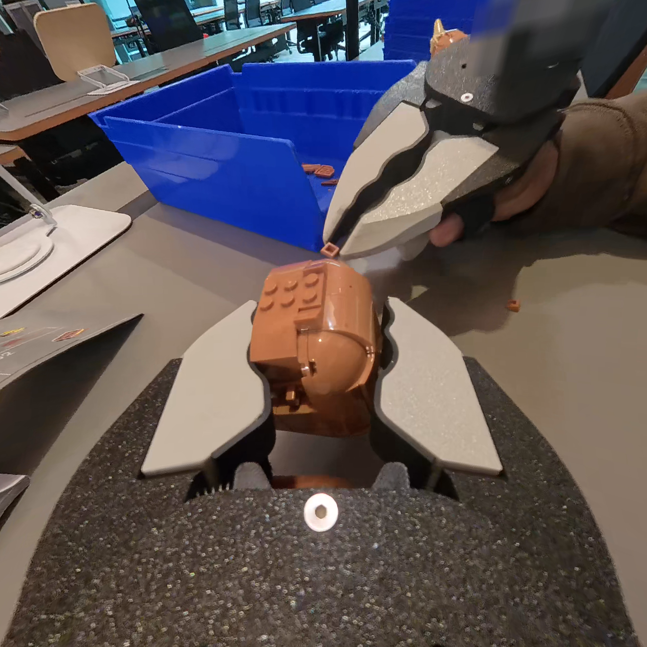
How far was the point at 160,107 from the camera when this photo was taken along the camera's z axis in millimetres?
344

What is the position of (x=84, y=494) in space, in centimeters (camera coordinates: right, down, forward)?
(-4.8, 3.4, 5.6)

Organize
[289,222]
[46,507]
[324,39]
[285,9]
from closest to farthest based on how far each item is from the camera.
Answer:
1. [46,507]
2. [289,222]
3. [324,39]
4. [285,9]

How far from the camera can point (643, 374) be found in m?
0.165

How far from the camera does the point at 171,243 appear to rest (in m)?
0.311

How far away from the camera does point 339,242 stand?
164 millimetres

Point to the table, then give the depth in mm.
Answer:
(549, 367), 175 mm

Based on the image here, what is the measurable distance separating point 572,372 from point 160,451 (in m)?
0.217

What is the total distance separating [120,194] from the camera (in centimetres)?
40.7

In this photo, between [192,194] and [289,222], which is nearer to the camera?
[289,222]

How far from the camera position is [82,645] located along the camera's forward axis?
0.122 ft

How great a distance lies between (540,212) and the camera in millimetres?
211

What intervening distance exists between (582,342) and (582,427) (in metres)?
0.060

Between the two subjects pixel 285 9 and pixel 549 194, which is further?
pixel 285 9

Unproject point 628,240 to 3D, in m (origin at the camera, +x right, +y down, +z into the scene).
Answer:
(0.256, -0.070, 0.234)

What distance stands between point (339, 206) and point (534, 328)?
0.158 m

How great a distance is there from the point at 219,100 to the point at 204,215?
19.9 centimetres

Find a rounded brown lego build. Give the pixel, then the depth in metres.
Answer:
[315,334], 0.088 metres

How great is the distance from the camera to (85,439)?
7.09 inches
